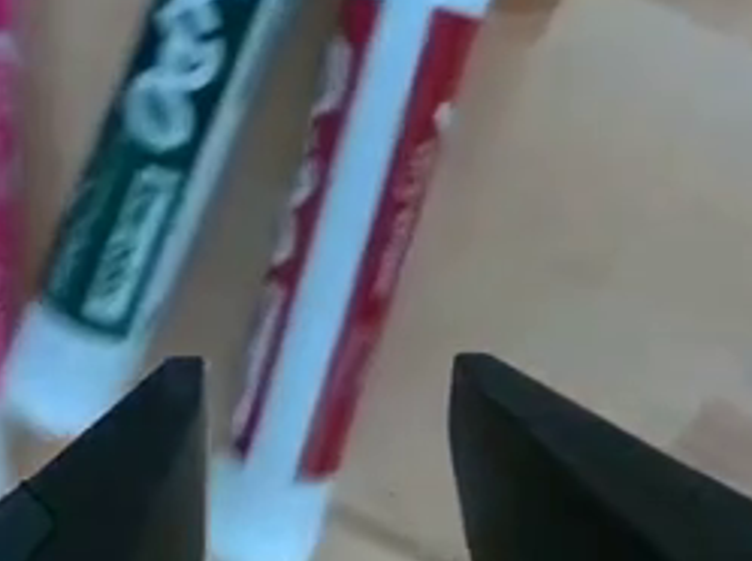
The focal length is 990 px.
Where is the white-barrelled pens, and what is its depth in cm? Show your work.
Position in the image: (336, 278)
Edges: (315, 110), (435, 148)
Size in the image = √((435 − 315)² + (148 − 110)²) = 126 px
Actual size ≈ 1.7 cm
Distance from the camera = focal length × actual size / size in the image = 990 × 1.7 / 126 = 13.4 cm
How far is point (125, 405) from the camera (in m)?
0.09
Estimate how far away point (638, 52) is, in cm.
13.3
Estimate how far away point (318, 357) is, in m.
0.14
